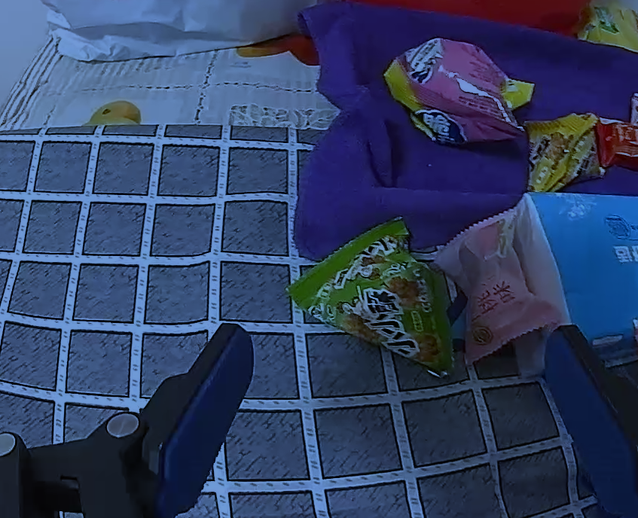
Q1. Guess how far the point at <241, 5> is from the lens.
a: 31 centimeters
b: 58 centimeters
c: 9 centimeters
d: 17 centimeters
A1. a

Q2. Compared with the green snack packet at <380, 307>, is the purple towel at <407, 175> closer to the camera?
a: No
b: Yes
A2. a

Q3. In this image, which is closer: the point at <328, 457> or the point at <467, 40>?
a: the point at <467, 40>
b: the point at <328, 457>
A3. b

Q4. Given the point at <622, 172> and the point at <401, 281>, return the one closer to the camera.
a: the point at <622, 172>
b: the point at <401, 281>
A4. b

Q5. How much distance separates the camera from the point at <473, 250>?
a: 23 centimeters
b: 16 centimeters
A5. a

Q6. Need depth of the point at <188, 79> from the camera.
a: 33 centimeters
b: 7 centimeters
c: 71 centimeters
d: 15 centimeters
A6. a

